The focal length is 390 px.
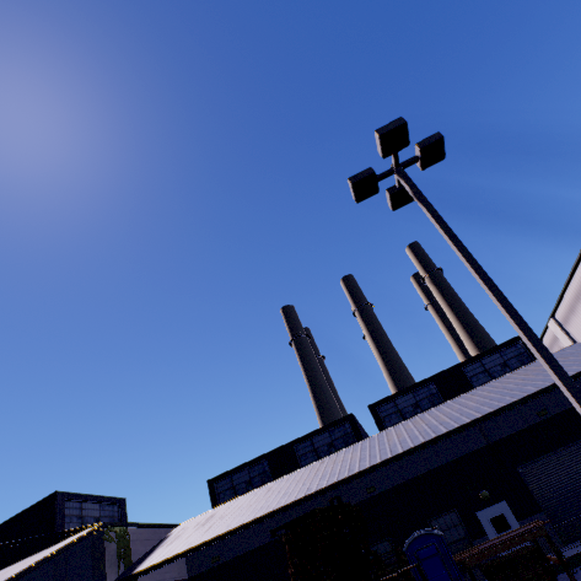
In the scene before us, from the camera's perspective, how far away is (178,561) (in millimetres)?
20482

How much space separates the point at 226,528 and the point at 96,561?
5890mm

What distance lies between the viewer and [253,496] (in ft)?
65.1

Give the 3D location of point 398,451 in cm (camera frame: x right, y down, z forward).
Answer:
(434, 646, 1495)

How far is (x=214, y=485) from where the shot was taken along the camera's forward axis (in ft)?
84.4

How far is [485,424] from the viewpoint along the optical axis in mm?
19349

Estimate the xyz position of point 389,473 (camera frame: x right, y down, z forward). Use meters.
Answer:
(5.28, 9.70, 19.70)

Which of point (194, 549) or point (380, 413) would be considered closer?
point (194, 549)

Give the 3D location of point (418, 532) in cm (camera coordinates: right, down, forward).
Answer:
(466, 882, 1336)

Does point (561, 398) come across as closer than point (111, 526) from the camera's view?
No

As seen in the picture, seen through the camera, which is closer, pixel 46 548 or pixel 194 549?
pixel 194 549

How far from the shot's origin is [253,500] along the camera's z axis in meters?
18.9

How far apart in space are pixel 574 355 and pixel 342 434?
45.4 ft

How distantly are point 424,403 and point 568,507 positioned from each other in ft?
29.2

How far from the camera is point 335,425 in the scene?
82.0 feet

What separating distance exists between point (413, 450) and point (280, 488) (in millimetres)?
7664

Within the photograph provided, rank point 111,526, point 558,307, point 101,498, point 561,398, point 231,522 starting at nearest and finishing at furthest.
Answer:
1. point 231,522
2. point 111,526
3. point 561,398
4. point 558,307
5. point 101,498

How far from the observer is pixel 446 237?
8.19 meters

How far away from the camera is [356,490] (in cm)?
1982

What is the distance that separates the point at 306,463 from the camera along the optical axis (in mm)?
24519

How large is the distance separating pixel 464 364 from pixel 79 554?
22738 mm

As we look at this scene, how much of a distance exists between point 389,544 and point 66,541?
47.8 feet

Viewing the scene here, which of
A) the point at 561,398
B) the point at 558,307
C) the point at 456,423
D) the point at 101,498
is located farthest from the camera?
the point at 101,498
